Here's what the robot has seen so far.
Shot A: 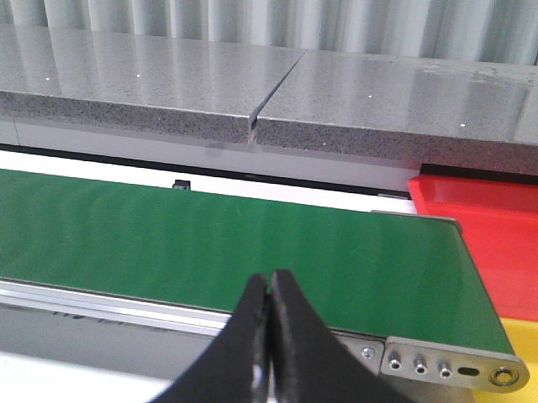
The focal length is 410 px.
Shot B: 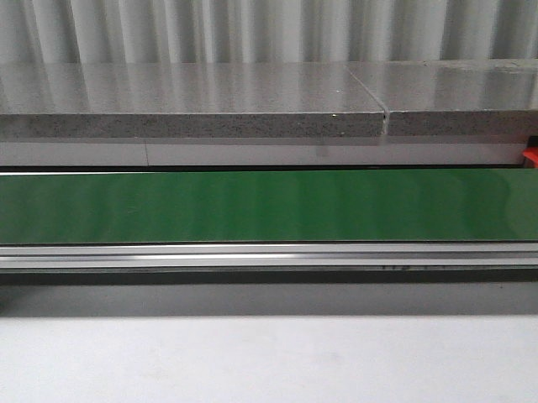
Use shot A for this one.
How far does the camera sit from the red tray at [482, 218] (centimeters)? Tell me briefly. About 51.5 cm from the camera.
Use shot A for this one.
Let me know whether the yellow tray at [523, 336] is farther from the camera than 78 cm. no
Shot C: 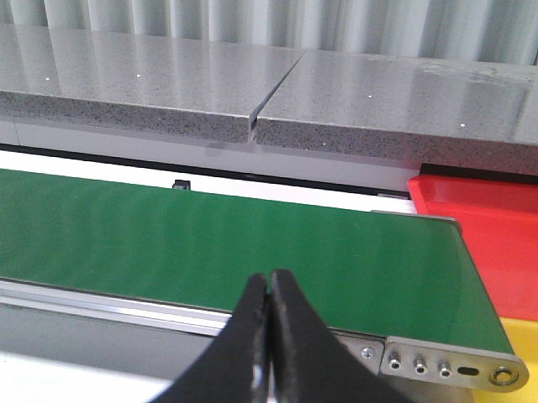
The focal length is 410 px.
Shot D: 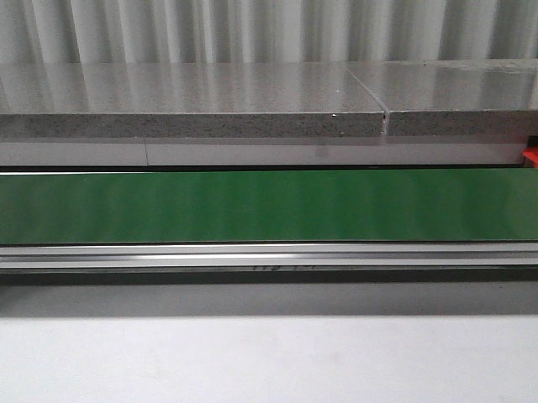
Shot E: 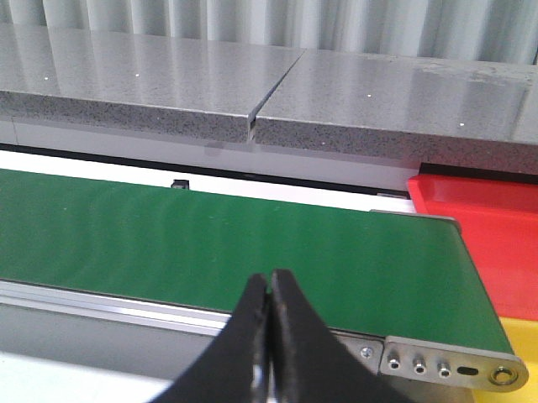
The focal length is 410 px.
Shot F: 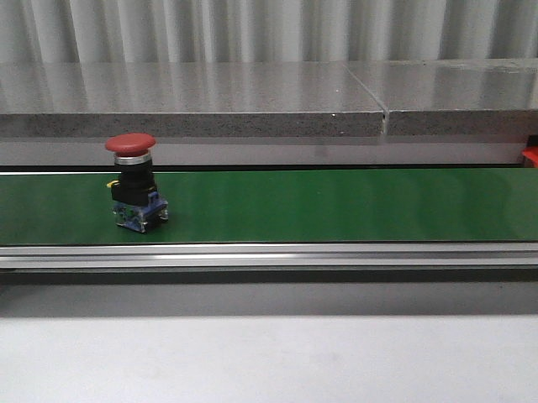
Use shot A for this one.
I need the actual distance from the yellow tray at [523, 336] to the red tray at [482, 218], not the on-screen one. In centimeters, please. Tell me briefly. Estimated: 22.4 cm.
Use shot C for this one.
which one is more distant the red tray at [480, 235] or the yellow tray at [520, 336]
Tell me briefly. The more distant is the red tray.
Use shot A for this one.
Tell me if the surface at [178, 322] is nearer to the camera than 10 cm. no
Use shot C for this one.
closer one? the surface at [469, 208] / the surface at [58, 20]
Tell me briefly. The surface at [469, 208], by the look of it.
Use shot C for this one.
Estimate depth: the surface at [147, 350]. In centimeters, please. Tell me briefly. I'd say 28.6 cm.
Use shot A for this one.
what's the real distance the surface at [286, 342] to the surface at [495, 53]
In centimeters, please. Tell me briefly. Just about 114.5 cm.
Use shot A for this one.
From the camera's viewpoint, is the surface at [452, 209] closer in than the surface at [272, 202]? no
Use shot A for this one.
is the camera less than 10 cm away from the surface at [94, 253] no
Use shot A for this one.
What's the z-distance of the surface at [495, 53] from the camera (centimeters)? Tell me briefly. I'd estimate 101.5 cm.
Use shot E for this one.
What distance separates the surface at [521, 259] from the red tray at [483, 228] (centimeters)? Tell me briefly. About 6.1 cm, straight-line.
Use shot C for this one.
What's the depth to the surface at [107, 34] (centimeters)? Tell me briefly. Estimated at 107.3 cm.
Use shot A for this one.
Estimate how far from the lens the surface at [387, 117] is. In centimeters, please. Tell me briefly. Somewhere near 55.4 cm.
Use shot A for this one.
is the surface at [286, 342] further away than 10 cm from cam no
